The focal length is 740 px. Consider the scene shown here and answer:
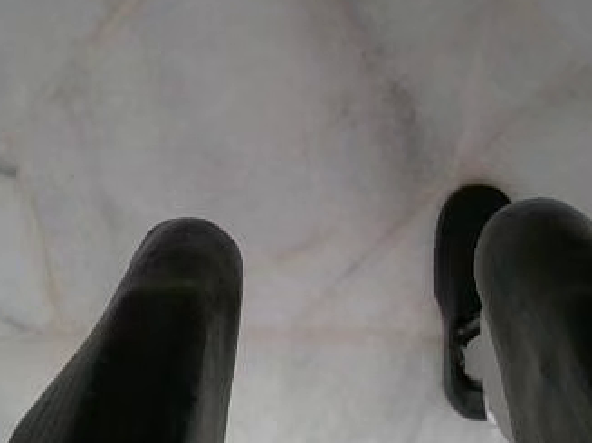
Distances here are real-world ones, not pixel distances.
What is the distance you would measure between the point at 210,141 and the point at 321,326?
0.598 feet

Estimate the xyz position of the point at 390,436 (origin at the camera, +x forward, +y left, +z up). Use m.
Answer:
(0.629, -0.080, -0.184)

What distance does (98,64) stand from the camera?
0.634 meters

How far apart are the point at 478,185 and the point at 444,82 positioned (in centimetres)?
8.8

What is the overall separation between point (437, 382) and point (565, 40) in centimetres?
29.9

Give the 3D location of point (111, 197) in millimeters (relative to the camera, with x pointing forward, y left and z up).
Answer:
(641, 159, 20)

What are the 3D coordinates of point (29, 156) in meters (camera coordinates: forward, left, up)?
(0.650, 0.233, 0.057)

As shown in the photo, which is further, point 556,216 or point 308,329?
point 308,329

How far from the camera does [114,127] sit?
636 mm

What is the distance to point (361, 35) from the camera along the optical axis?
0.603 meters

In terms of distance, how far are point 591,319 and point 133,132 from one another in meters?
0.593

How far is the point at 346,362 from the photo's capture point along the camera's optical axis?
2.060ft

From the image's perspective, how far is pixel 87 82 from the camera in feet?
2.089

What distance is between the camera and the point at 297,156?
0.618 metres

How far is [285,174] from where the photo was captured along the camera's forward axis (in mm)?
621

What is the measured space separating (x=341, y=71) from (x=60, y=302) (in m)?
0.317

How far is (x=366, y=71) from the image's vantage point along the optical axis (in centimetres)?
60.5

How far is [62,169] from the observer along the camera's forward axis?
0.646m

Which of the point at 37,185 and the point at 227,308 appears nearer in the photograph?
the point at 227,308
